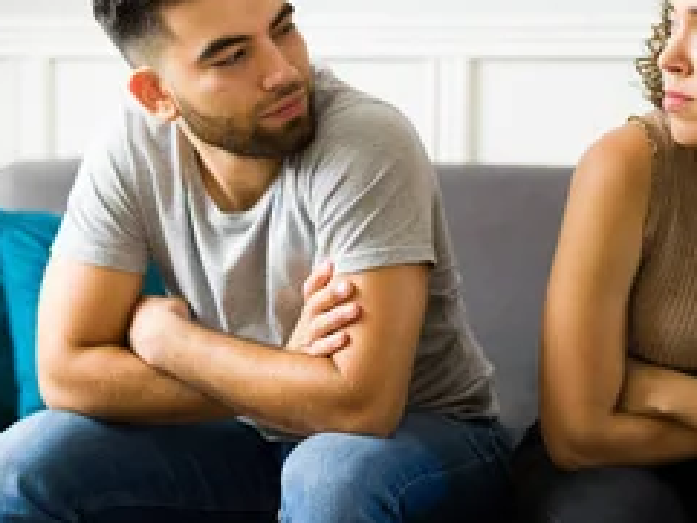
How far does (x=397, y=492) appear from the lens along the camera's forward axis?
2051 mm

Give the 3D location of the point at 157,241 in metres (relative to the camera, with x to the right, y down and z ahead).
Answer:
(-0.22, -0.02, 2.33)

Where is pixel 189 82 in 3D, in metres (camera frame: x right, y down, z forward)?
(-0.17, -0.20, 2.23)

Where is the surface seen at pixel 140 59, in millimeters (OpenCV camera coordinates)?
(-235, -230, 2292)

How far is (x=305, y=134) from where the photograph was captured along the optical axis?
2.25 m

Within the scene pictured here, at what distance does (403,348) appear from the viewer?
2137 mm

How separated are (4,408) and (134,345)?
0.56 m

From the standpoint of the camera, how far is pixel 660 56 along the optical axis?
7.16 feet

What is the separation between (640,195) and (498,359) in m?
0.64

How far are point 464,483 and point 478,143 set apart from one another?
1.11 metres

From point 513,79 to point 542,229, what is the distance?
0.41 metres

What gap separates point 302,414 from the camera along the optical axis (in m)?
2.15

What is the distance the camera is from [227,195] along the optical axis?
2309mm

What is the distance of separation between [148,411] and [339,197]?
1.05 feet

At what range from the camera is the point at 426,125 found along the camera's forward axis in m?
3.18

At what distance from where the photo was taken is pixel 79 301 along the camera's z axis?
2.29 metres

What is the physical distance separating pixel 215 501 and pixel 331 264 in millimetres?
296

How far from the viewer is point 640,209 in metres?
2.16
